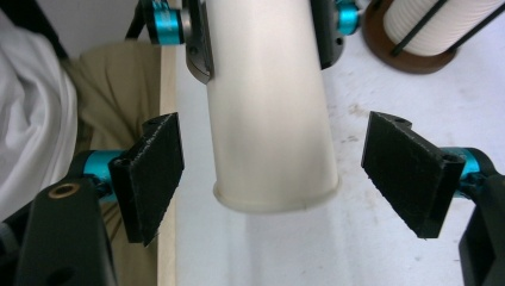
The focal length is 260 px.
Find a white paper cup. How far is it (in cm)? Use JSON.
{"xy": [267, 112], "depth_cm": 11.1}
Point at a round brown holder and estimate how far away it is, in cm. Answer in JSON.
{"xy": [410, 58], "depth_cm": 26.7}
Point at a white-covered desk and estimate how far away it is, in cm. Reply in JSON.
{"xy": [356, 255], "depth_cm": 20.5}
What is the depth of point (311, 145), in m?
0.114
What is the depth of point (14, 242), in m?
0.062
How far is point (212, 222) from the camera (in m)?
0.208
